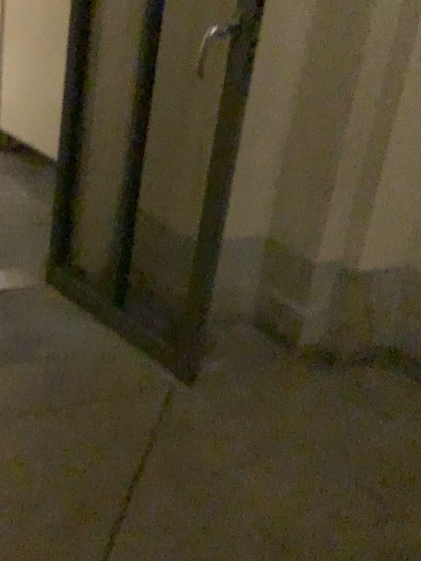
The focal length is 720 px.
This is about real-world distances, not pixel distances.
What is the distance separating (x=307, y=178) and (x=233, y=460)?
982mm

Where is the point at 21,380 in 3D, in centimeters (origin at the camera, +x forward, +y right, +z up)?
(204, -54, -28)

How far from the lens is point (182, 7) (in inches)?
90.0

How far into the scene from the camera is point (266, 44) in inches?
90.2

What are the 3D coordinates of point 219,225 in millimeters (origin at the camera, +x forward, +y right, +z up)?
(2048, 26, 156)

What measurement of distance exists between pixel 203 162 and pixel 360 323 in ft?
2.48

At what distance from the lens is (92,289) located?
2.64 m

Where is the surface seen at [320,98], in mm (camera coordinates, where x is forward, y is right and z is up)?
(2284, 349, 579)

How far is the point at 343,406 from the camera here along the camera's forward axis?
86.4 inches

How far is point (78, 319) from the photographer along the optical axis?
8.04 feet

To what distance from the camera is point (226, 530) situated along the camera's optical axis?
162 cm

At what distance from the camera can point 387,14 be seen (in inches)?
82.0

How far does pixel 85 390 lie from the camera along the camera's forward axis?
2.05 meters

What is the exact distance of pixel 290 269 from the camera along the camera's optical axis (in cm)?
247

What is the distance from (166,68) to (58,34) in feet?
5.32

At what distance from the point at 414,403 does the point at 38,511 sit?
48.4 inches

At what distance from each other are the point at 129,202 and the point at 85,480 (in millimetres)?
981

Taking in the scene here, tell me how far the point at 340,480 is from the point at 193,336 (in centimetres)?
58
